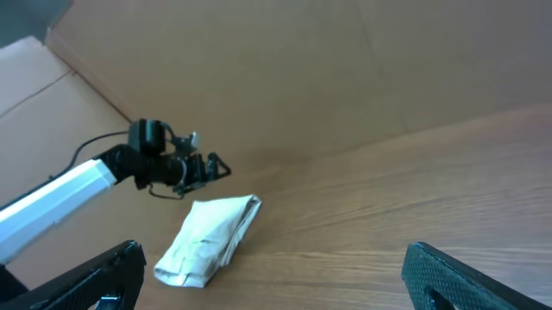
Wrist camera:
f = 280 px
**How wide does the shorts measure? Use inches.**
11.9

**What distance is the shorts from the camera at? Use inches.**
32.7

